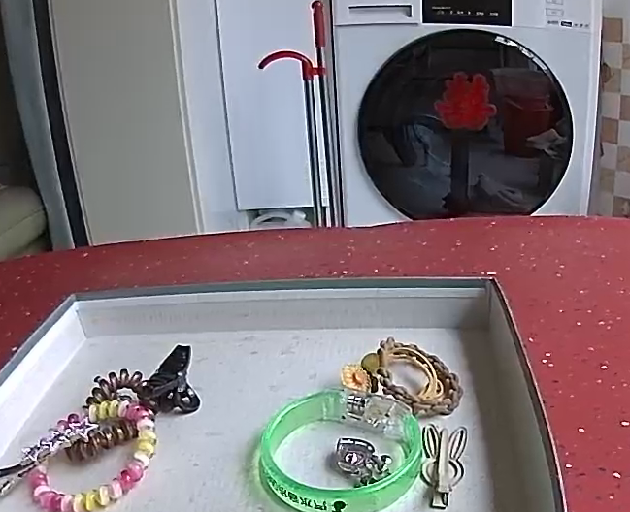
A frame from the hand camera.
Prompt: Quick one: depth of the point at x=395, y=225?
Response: 56.9 cm

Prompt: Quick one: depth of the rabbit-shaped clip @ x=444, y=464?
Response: 25.5 cm

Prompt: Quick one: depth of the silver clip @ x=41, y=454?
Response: 26.5 cm

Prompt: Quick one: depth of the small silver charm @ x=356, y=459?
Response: 26.0 cm

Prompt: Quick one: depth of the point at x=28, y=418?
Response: 32.4 cm

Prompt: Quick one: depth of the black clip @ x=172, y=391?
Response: 30.9 cm

